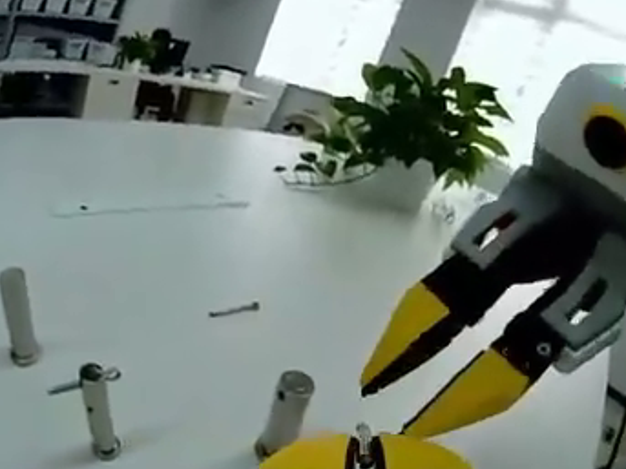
As far as I can tell, the spot at column 75, row 331 is 0.247 m from the camera.
The distance separating the spot at column 75, row 331 and the spot at column 52, row 267 is roughly 0.097 m.
Of the two, the spot at column 52, row 267 and the spot at column 263, row 8, the one nearest the camera is the spot at column 52, row 267.
Measured from the camera, the closer of the spot at column 212, row 132 and the spot at column 584, row 343 is the spot at column 584, row 343.
As far as I can tell, the spot at column 230, row 415 is 0.229 m from the camera.
The camera is separated from the spot at column 406, row 137 by 0.781 m.
